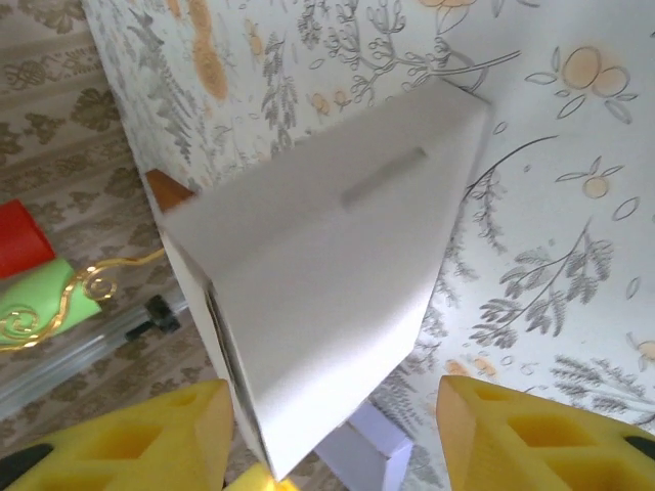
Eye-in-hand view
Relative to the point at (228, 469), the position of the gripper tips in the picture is higher.
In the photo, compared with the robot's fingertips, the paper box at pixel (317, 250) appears higher.
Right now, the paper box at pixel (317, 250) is 4 cm from the gripper tips.
